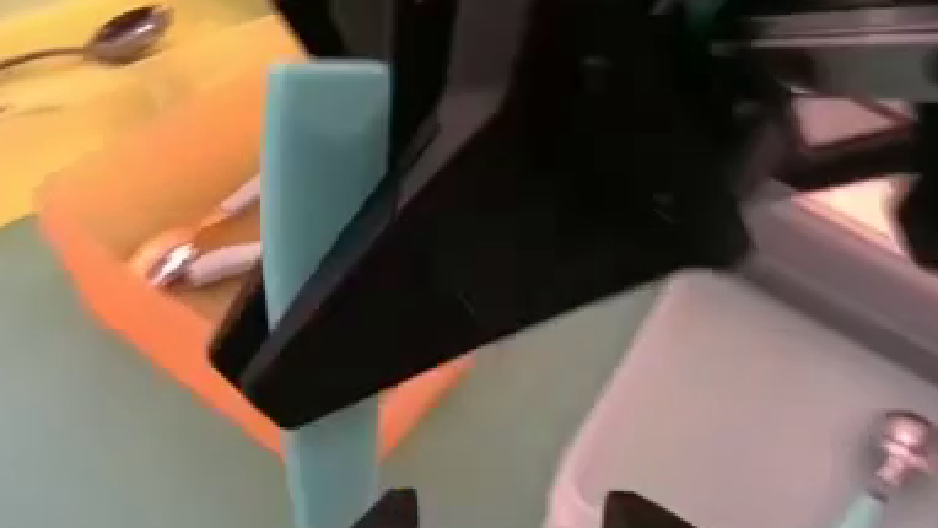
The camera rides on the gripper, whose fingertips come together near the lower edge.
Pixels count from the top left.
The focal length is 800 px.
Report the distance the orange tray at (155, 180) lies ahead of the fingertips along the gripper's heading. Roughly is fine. Something like 31 cm.
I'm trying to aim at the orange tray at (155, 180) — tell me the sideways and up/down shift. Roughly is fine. I'd say 15 cm left and 2 cm up.
